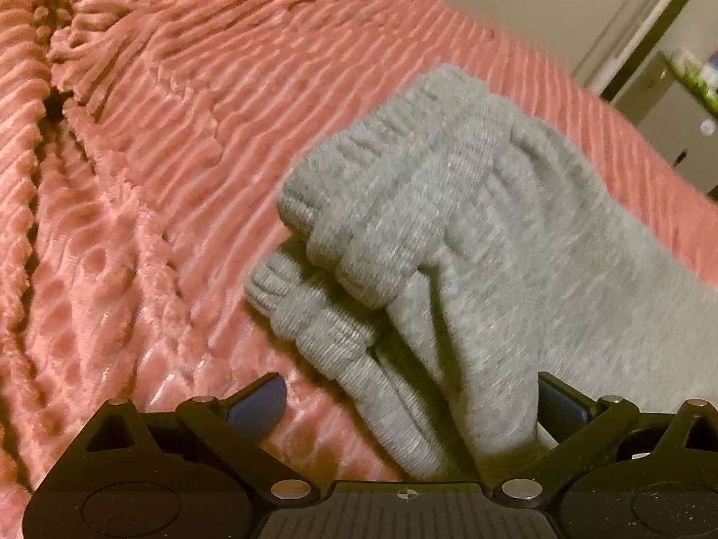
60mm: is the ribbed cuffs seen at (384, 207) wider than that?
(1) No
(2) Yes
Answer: 1
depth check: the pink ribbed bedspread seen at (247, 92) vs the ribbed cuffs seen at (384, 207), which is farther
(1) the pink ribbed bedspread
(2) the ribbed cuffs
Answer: 1
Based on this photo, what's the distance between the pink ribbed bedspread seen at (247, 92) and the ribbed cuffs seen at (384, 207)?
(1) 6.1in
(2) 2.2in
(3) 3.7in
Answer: 1
